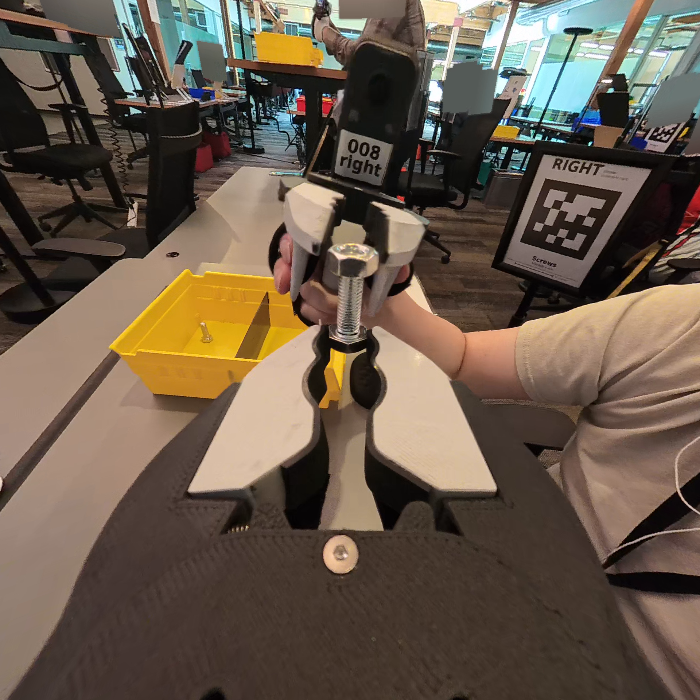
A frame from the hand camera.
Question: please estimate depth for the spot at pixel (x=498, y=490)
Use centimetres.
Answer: 6.4 cm

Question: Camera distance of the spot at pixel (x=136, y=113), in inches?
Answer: 139.8 in

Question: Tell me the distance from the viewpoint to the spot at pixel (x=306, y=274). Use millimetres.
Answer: 166 mm

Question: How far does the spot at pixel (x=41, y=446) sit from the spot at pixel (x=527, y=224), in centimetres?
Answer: 102.1 cm

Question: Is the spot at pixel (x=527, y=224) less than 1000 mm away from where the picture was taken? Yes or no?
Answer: Yes

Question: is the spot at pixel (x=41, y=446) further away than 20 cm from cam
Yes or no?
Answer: Yes

